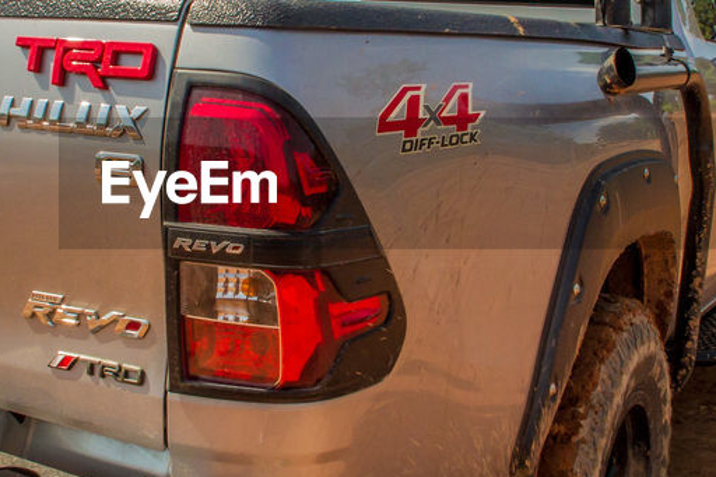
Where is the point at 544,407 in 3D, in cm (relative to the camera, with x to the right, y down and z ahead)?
(37, 34, 203)

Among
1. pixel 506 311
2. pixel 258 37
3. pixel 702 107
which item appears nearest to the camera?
pixel 258 37

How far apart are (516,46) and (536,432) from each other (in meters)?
0.77

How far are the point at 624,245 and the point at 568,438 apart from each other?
1.58ft

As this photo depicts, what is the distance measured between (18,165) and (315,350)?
583 mm

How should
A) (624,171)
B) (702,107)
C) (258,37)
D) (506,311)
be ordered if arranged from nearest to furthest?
(258,37), (506,311), (624,171), (702,107)

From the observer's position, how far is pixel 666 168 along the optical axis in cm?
264

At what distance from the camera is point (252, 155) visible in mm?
1445

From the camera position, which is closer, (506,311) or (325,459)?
(325,459)

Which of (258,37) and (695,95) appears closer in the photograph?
(258,37)

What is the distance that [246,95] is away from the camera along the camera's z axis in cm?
144

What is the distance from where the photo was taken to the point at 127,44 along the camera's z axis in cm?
150

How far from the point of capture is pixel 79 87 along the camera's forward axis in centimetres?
155

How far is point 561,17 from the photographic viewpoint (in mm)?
3063

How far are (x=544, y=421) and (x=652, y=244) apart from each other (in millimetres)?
926

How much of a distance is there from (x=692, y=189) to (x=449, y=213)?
158cm

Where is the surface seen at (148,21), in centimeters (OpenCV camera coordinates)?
(-32, -34, 151)

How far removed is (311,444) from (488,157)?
2.04 ft

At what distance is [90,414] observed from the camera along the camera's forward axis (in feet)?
5.43

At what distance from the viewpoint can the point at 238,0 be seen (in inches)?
57.5

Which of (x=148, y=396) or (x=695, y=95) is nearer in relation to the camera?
(x=148, y=396)

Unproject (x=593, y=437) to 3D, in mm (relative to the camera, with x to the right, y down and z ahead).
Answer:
(525, 441, 2262)

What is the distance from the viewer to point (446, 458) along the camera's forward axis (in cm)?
179
